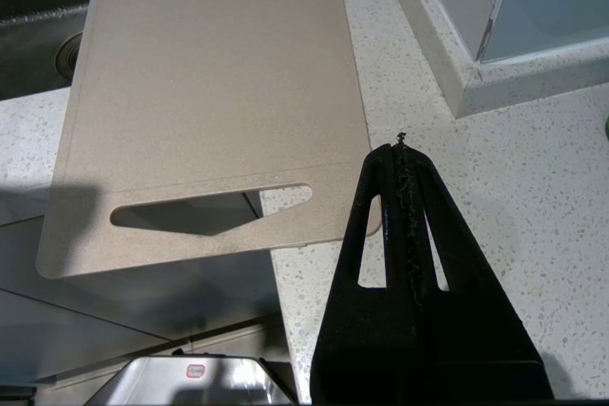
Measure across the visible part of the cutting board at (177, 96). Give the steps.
Actual span ≈ 24.9 cm
Endpoints: (67, 111), (356, 72)
Span in pixels = √((356 − 67)² + (111 − 72)²) = 292 px
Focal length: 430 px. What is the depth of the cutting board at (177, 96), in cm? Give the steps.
Depth = focal length × actual span ÷ span in pixels = 430 × 24.9 ÷ 292 = 36.7 cm
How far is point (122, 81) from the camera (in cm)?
37.3
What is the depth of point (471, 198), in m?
0.321
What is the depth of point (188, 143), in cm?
34.4
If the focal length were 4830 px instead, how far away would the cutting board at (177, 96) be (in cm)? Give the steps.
Depth = focal length × actual span ÷ span in pixels = 4830 × 24.9 ÷ 292 = 411.9 cm
